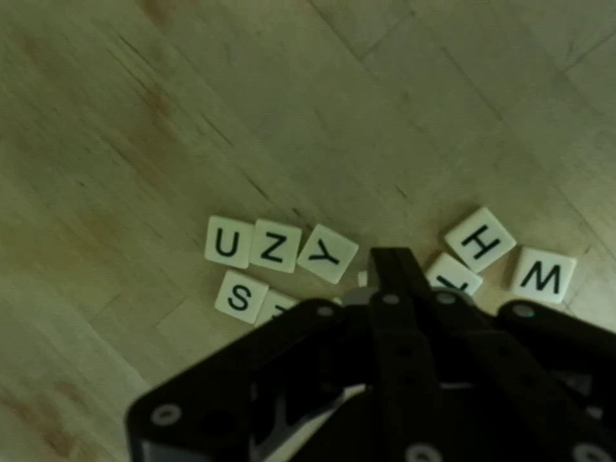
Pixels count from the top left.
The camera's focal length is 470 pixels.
required jaw opening for the tile @ 480,239 = 1.9cm
measured depth of the tile @ 480,239 = 17.4cm
